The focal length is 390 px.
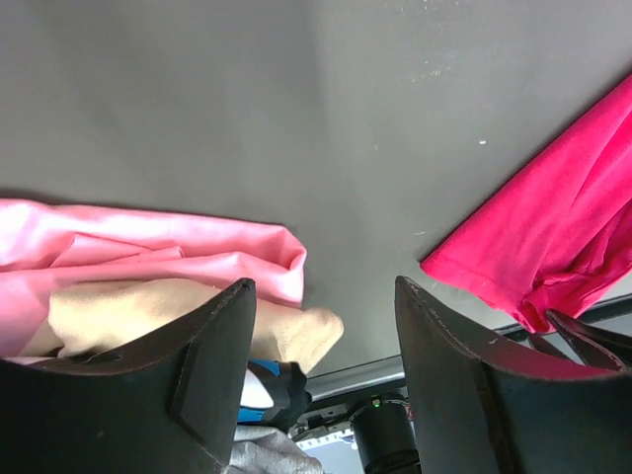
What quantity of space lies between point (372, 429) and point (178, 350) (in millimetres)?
366

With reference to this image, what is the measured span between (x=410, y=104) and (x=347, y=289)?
0.148 m

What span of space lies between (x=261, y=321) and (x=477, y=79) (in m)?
0.183

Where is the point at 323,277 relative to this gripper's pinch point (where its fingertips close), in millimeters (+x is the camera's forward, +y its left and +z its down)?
(136, -1, 11)

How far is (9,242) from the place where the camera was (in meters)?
0.195

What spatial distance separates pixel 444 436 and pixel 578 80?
0.224 meters

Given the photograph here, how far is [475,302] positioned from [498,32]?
0.773ft

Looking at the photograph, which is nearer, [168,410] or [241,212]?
[168,410]

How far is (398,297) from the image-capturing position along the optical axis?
140 millimetres

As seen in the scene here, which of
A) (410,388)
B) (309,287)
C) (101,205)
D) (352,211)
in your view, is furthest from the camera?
(309,287)

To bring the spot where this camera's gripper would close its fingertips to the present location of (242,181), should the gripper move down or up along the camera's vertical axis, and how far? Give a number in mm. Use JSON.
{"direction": "up", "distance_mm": 51}

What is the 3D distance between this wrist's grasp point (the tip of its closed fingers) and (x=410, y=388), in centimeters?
4.8

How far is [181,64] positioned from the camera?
17.1cm

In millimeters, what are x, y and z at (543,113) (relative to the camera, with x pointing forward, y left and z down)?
(229, -134, -75)

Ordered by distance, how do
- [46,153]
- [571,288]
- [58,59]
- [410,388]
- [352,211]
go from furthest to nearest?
[571,288]
[352,211]
[46,153]
[58,59]
[410,388]

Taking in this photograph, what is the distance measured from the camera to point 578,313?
32.5 cm

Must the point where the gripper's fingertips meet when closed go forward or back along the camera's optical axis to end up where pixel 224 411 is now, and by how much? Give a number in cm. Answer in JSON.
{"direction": "back", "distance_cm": 4.3}

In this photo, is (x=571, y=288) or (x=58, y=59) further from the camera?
(x=571, y=288)

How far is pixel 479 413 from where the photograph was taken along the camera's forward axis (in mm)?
67

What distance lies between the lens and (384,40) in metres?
0.183

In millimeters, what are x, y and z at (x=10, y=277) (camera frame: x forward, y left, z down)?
(201, 164, 21)

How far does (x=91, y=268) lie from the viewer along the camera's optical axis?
210mm

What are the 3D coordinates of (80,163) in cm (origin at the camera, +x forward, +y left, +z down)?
(19.0, 12.0, -3.7)

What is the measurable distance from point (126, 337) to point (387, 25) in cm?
20.1

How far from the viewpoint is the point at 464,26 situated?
0.609ft

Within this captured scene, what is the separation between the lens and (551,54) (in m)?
0.205

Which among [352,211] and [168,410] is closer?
[168,410]
